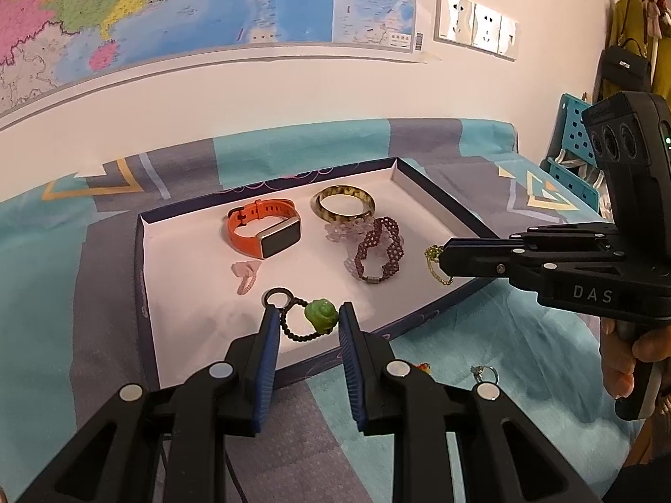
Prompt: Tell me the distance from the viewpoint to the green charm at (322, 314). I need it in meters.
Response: I'd say 0.122 m.

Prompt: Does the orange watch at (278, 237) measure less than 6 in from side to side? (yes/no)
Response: Yes

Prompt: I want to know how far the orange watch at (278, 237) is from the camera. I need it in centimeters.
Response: The depth is 24.8 cm.

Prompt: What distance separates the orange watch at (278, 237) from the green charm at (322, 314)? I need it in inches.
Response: Somewhere around 5.3 in.

